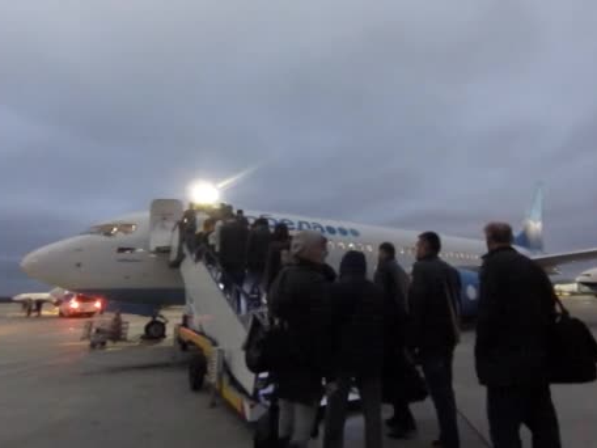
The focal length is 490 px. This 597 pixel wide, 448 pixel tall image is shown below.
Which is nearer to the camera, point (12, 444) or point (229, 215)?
point (12, 444)

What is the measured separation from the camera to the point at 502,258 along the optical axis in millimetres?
3411

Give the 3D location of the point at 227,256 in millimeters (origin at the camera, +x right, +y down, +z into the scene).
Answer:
(-1043, 473, 7204)

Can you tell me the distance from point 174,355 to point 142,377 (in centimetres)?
218

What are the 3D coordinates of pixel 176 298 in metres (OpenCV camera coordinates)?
(-2.87, 1.74, 11.61)

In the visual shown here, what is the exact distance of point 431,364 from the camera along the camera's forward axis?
4.41 metres

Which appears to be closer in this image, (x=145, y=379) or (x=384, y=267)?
(x=384, y=267)

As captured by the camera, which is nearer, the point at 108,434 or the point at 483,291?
the point at 483,291

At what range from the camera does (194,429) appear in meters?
5.14

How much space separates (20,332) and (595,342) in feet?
62.6

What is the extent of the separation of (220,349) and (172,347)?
639cm

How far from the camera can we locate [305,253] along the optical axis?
3.48 meters

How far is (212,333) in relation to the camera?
668 centimetres

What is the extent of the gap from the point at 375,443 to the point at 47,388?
5644mm

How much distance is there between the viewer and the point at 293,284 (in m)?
3.33

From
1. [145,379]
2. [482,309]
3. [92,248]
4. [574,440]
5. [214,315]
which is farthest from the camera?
[92,248]

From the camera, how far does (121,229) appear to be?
464 inches

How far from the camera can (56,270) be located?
11101 millimetres

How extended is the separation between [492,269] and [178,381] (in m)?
5.82

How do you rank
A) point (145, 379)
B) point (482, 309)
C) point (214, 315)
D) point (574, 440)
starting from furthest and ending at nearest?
point (145, 379) > point (214, 315) > point (574, 440) > point (482, 309)

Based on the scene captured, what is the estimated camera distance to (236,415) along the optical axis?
220 inches

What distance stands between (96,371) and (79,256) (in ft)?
11.1

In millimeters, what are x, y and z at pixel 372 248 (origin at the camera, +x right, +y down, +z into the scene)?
(2307, 761, 15097)
